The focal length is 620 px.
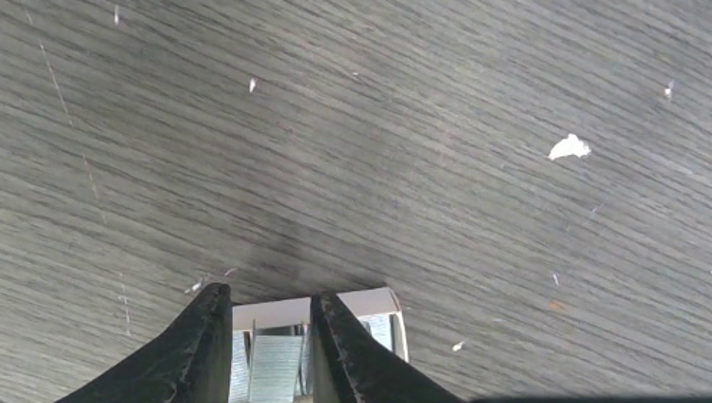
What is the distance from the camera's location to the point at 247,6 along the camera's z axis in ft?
0.466

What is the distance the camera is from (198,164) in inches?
5.99

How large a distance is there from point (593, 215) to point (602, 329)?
37mm

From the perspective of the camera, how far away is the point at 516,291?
0.179 metres

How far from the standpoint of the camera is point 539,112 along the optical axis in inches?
6.40

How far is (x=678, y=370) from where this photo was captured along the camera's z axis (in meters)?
0.198

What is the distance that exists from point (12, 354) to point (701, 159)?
194 millimetres

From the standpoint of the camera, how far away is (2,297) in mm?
155

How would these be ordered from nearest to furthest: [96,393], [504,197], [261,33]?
[96,393] < [261,33] < [504,197]

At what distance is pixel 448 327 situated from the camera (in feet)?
0.590

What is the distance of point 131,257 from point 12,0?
2.65 inches

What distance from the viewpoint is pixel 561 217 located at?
17.4 centimetres

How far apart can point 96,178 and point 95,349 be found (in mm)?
50

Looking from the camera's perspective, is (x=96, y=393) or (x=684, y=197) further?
(x=684, y=197)

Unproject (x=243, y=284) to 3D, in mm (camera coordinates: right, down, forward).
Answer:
(-31, 23, 165)

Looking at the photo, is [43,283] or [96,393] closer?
[96,393]

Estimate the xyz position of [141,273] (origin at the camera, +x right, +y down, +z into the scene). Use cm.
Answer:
(-5.7, 1.9, 15.9)

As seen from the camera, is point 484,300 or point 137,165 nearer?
point 137,165

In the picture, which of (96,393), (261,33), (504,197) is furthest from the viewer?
(504,197)

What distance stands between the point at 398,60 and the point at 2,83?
9.4 centimetres

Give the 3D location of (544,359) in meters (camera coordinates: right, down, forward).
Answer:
(0.055, 0.047, 0.189)

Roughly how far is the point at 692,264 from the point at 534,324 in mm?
47

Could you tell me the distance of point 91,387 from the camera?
82 millimetres
